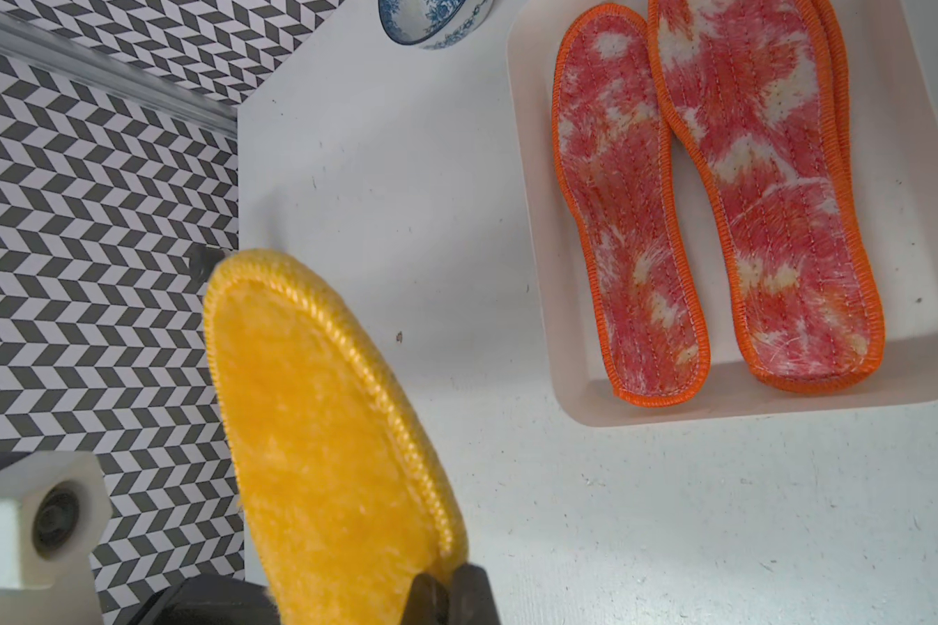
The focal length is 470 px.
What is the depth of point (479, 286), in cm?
37.5
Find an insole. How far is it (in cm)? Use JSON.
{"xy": [610, 131], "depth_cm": 29.9}
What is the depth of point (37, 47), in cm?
55.9
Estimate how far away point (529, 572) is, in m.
0.331
